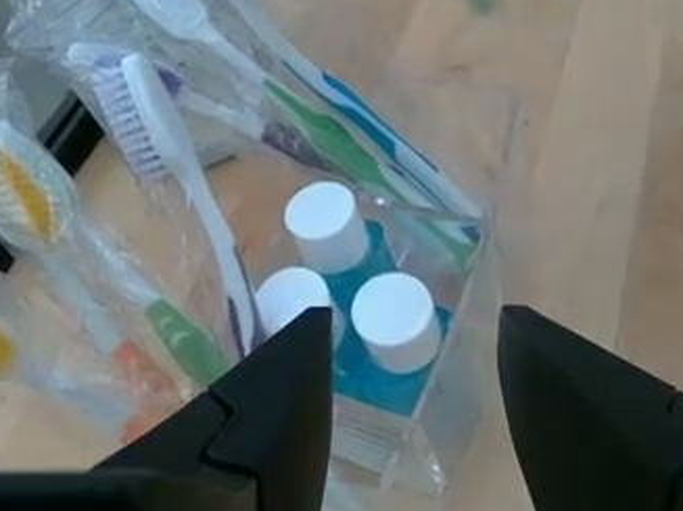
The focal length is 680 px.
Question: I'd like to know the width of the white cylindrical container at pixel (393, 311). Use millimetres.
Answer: 22 mm

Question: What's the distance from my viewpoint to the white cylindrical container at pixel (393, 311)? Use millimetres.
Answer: 181 mm

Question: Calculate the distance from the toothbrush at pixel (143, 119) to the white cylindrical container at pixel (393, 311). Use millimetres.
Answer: 81 mm

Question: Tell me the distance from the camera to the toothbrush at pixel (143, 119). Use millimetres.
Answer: 165 mm

